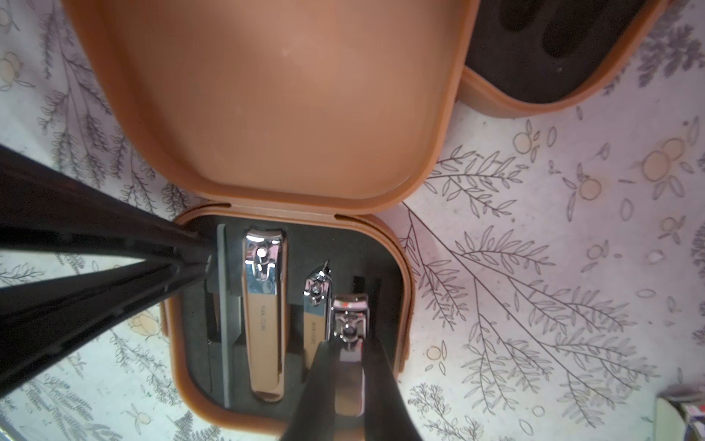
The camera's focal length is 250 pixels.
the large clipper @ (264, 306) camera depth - 10.9 centimeters
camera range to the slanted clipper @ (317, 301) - 10.8 centimeters
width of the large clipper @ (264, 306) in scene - 1.9 centimeters
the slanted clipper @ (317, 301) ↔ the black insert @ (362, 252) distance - 2.8 centimeters
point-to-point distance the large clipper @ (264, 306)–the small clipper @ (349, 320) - 4.0 centimeters
